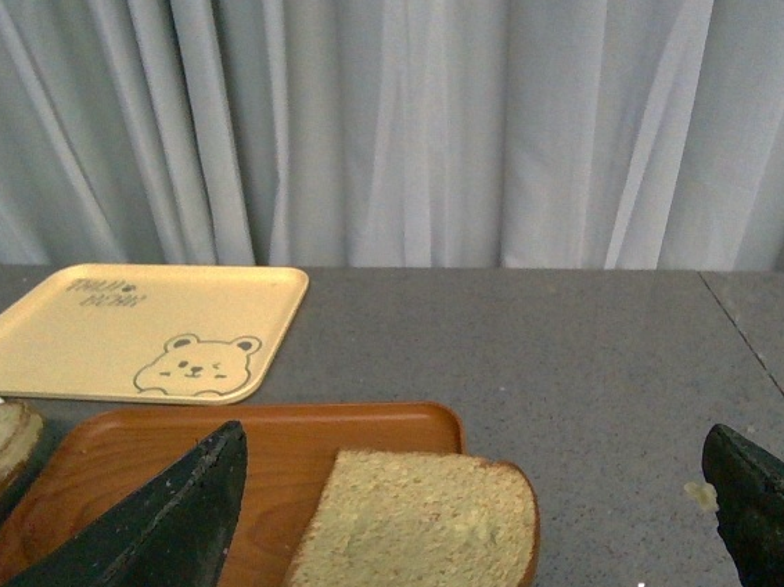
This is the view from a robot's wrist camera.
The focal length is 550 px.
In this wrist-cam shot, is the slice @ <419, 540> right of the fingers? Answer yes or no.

no

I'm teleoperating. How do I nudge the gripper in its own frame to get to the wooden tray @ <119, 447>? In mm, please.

Move 252 mm to the left, 235 mm down and 242 mm forward.

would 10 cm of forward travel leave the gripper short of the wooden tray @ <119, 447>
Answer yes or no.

yes

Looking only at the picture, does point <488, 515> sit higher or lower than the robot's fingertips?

Point <488, 515> is lower in the picture.

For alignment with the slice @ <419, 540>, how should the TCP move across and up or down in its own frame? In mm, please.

In the end effector's frame, pointing the fingers straight at the slice @ <419, 540> calls for a shift of 15 mm to the left and 210 mm down.

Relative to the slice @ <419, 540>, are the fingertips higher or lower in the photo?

The fingertips are higher in the photo.

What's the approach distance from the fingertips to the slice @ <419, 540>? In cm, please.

Close to 14.0 cm.

